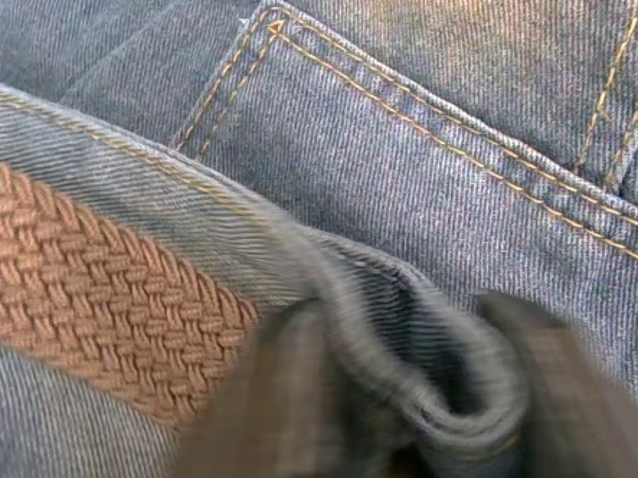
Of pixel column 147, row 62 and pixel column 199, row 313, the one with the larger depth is pixel column 147, row 62.
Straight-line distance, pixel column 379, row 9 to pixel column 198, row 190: 2.2 in.
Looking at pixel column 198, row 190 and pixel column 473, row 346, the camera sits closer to pixel column 473, row 346.
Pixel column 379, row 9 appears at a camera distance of 4.7 in.
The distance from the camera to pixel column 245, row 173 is 4.5 in.
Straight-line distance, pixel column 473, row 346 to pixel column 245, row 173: 2.4 in.
